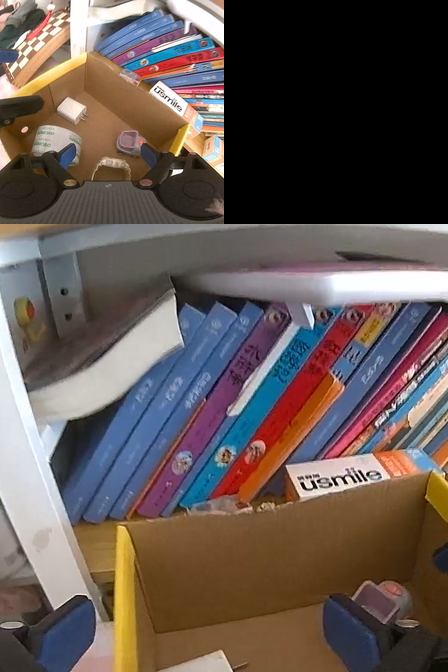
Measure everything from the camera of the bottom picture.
The toy car at (381, 597) or pixel (373, 244): which one is nearer the camera?
(A) the toy car at (381, 597) (B) pixel (373, 244)
Answer: (A)
What is the distance between the camera and the box at (269, 552)?
(A) 6.6 centimetres (B) 11.0 centimetres (C) 31.1 centimetres (D) 18.5 centimetres
Answer: (C)
Camera distance of pixel (436, 404)?
(A) 24.2 centimetres (B) 40.6 centimetres
Answer: (B)
Depth to pixel (240, 225), please.
(A) 35.1 centimetres (B) 67.0 centimetres
Answer: (A)
what is distance between the toy car at (381, 597) and pixel (125, 353)
(A) 12.6 centimetres (B) 25.4 centimetres
Answer: (B)
Need depth of pixel (125, 353) from the camera.
(A) 20.4 centimetres (B) 30.4 centimetres (C) 13.8 centimetres
Answer: (B)
Which sits further from the lens, pixel (387, 471) or pixel (250, 586)?
(A) pixel (387, 471) (B) pixel (250, 586)
Answer: (A)
